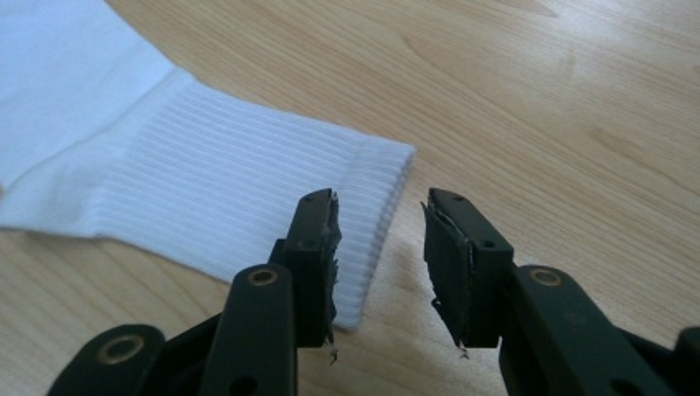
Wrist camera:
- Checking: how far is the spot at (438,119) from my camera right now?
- 153 millimeters.
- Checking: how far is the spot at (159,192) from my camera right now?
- 142 millimeters.
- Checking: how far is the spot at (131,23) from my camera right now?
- 171 millimeters.
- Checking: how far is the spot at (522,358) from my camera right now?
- 67 millimeters.
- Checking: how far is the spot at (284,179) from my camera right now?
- 144 millimeters.
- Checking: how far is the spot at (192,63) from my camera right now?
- 163 millimeters.
